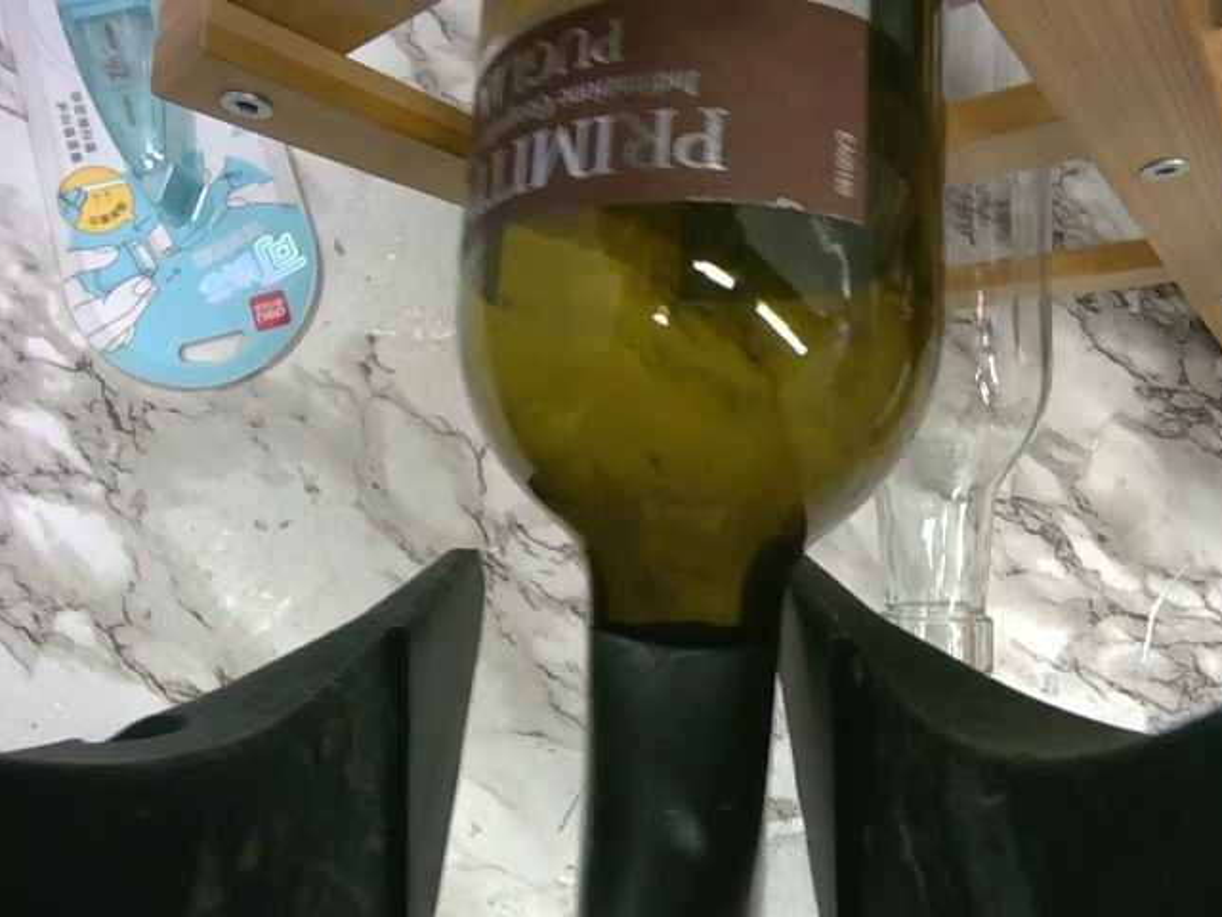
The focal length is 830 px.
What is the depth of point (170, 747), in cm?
6.5
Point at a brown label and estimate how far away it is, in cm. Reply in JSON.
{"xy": [652, 100], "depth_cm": 10.3}
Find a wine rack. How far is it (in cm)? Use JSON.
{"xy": [1158, 71], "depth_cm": 12.0}
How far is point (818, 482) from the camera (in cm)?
11.7
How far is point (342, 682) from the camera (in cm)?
8.7
